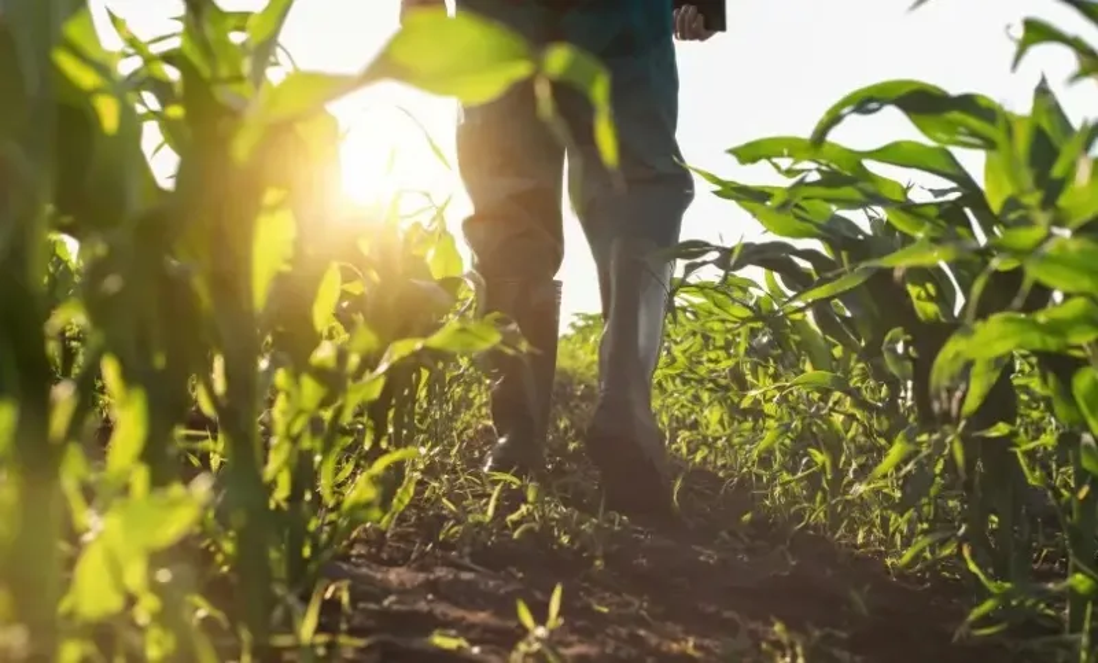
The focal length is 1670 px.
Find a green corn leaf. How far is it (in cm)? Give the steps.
Location: (453, 56)
Edge pixels: (380, 54), (535, 61)
Apparent size = √((535 - 380)² + (61 - 54)²) = 155 px
Physical size ≈ 12.6 cm
Distance = focal length × physical size / apparent size = 1670 × 12.6 / 155 = 135.8 cm
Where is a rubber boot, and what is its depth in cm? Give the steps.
Location: (630, 383)
Edge pixels: (630, 512), (633, 240)
Apparent size = √((633 - 630)² + (512 - 240)²) = 272 px
Physical size ≈ 38.1 cm
Distance = focal length × physical size / apparent size = 1670 × 38.1 / 272 = 233.9 cm
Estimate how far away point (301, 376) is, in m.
1.54
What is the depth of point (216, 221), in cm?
144.3
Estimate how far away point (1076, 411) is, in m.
1.62
